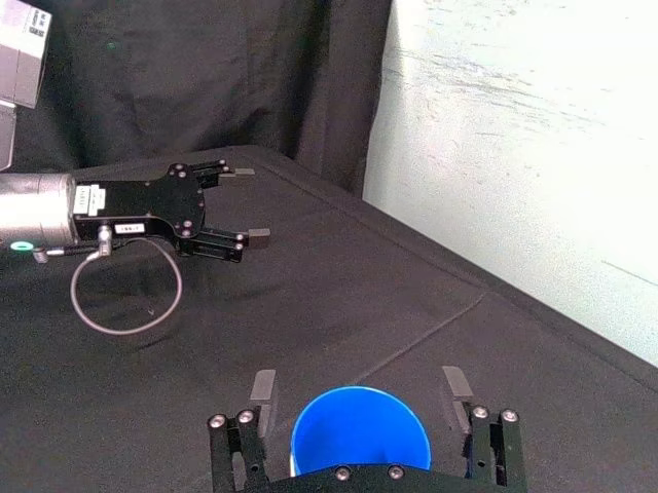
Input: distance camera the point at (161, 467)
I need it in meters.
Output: about 0.271 m
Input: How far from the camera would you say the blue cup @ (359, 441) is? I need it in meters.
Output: about 0.260 m
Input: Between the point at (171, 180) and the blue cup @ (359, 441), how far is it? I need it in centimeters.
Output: about 25.6 cm
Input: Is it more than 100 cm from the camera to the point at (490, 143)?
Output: no
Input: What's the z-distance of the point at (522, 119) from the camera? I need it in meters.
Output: about 0.673 m
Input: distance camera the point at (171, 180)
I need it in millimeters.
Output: about 347 mm
